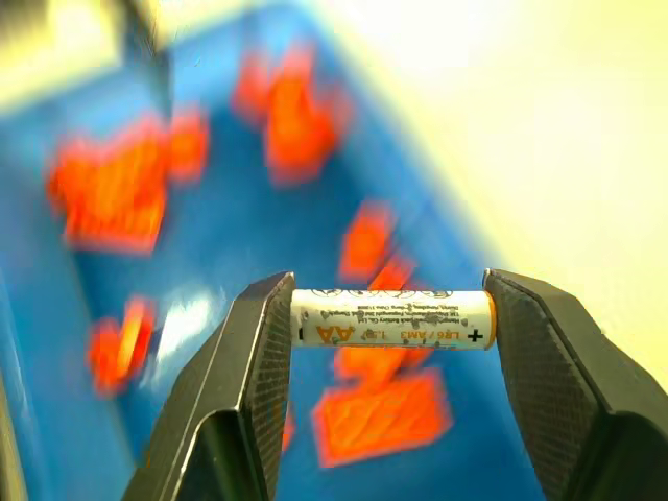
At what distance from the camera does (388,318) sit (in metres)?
0.094

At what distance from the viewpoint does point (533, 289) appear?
80mm

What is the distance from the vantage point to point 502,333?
0.091m

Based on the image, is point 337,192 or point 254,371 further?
point 337,192

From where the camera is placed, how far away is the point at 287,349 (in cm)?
9.2

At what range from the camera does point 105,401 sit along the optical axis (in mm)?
204

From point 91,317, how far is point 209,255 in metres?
0.071

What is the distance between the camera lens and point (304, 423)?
0.640 feet

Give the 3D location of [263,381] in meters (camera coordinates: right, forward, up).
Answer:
(-0.011, 0.067, -0.021)

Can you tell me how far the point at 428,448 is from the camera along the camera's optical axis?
0.186 m

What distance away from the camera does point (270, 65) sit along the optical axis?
0.266 meters

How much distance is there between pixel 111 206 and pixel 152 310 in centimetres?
7.1

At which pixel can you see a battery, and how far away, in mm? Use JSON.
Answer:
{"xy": [391, 320], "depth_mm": 94}

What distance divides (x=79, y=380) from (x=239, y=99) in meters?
0.186

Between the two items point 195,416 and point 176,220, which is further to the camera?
point 176,220

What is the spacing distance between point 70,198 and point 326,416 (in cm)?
19.8

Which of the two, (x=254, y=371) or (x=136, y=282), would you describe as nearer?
(x=254, y=371)

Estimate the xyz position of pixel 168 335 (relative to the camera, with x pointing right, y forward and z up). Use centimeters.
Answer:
(-8.7, 22.3, -4.7)
